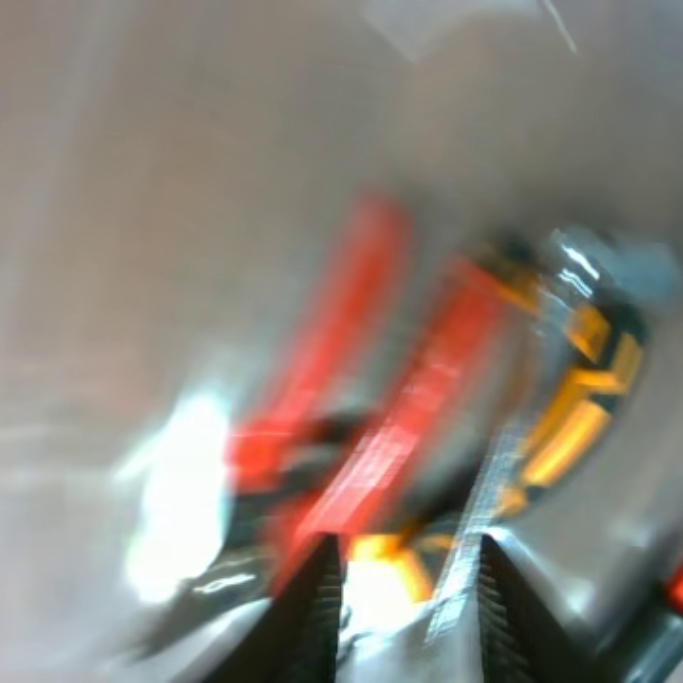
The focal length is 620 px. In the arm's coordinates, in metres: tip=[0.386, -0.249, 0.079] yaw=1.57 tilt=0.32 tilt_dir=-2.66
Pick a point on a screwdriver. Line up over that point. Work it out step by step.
Screwdriver: at (664, 628)
Going straight down, the gripper lands at: (454, 418)
Offset right in the picture ≈ 0.059 m
Offset up in the picture ≈ -0.054 m
Picture right, in the arm's axes = (cos(yaw), sin(yaw)) = (cos(1.57), sin(1.57)) = (0.001, 1.000)
Picture up, in the arm's axes = (-sin(yaw), cos(yaw)) = (-1.000, 0.001)
Move = offset right * picture right + offset up * picture up = 0.059 * (0.001, 1.000) + (-0.054) * (-1.000, 0.001) = (0.054, 0.059) m
New position = tip + move = (0.386, -0.249) + (0.054, 0.059) = (0.440, -0.190) m
Distance to move = sqrt(0.054^2 + 0.059^2) = 0.080 m
Already lined up (within 0.02 m)? 0.080 >= 0.02, so no
